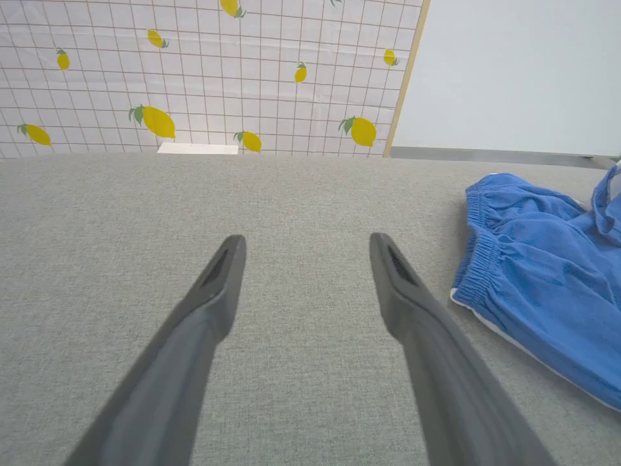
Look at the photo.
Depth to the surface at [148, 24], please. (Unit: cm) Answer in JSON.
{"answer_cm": 68.0}

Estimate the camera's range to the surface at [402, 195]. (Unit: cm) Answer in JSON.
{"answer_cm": 37.2}

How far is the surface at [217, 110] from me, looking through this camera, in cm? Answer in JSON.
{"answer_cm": 83.3}

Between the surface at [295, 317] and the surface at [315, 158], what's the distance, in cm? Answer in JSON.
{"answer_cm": 27.1}

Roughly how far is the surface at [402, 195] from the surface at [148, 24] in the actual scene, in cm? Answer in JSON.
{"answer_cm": 72.0}

